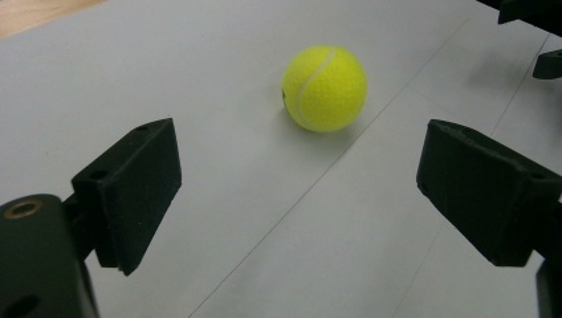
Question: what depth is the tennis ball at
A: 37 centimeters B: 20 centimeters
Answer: B

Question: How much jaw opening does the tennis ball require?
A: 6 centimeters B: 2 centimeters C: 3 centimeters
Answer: A

